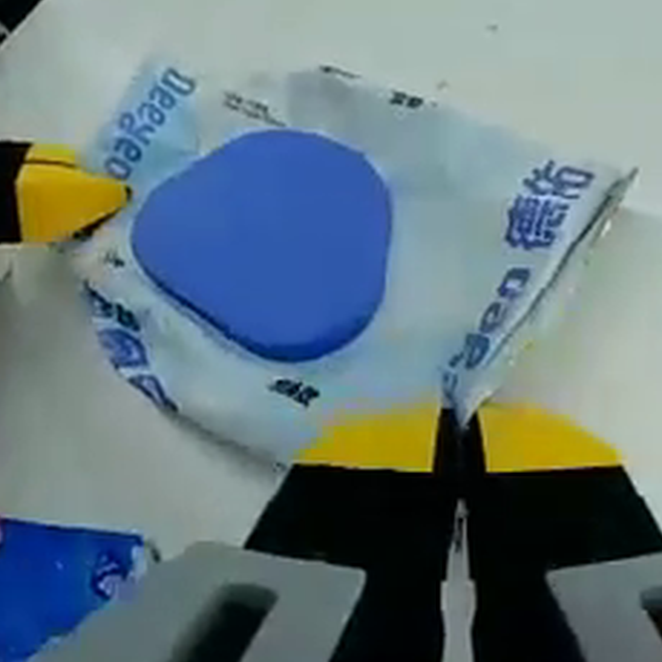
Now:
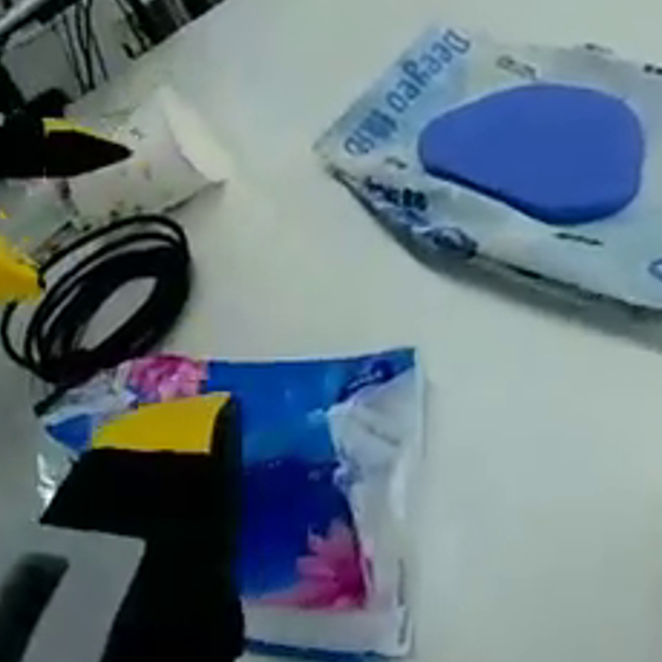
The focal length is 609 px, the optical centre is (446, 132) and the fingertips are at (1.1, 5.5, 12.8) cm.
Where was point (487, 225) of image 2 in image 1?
[189, 373]
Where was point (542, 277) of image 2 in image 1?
[249, 451]
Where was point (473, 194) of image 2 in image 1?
[180, 317]
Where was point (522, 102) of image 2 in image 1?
[246, 163]
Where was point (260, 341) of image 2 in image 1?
[35, 494]
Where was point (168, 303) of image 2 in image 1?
out of view
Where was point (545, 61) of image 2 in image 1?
[278, 95]
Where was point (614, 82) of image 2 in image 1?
[356, 122]
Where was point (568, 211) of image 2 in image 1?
[288, 345]
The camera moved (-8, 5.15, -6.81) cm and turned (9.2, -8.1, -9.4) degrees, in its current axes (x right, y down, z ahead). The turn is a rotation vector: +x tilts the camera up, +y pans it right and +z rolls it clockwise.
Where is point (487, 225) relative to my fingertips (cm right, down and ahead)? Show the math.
Match in image 1: (189, 373)
Lens distortion: too large to triangulate
Depth ≈ 21.3 cm
Right of the camera = (x − centre x) × depth / focal length = (487 − 446) × 21.3 / 609 = 1.4 cm
Down from the camera = (y − centre y) × depth / focal length = (225 − 132) × 21.3 / 609 = 3.3 cm
From the fingertips = (right, down, depth) − fingertips = (1.4, 3.3, 21.3) − (1.1, 5.5, 12.8) = (0.3, -2.2, 8.5) cm
Between the fingers? no
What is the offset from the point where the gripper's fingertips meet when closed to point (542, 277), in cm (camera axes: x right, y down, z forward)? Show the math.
Match in image 1: (249, 451)
Lens distortion: too large to triangulate
Depth ≈ 19.2 cm
Right of the camera = (x − centre x) × depth / focal length = (542 − 446) × 19.2 / 609 = 3.0 cm
Down from the camera = (y − centre y) × depth / focal length = (277 − 132) × 19.2 / 609 = 4.6 cm
From the fingertips = (right, down, depth) − fingertips = (3.0, 4.6, 19.2) − (1.1, 5.5, 12.8) = (1.9, -0.9, 6.4) cm
Between the fingers? no
